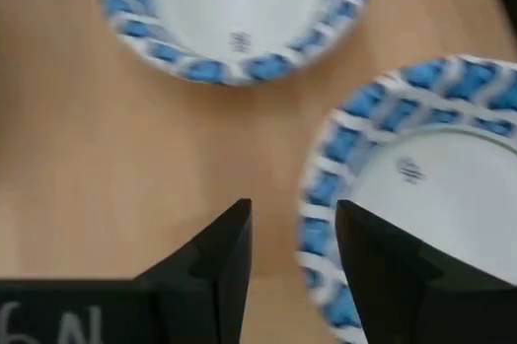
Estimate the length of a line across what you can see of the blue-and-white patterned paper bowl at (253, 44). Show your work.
Physical size: about 13.8 cm
Edge pixels: (119, 36), (340, 36)
Size in the image = 340 - 119 = 221 px
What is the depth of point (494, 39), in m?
0.23
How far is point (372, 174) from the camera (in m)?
0.20
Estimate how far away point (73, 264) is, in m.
0.22
